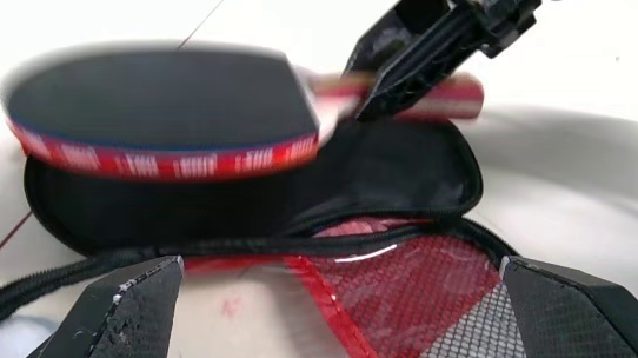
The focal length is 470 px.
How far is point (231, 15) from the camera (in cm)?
40.1
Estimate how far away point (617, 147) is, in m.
0.320
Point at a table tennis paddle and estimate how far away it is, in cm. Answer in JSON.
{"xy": [280, 114], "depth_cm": 21.7}
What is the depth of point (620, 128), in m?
0.333
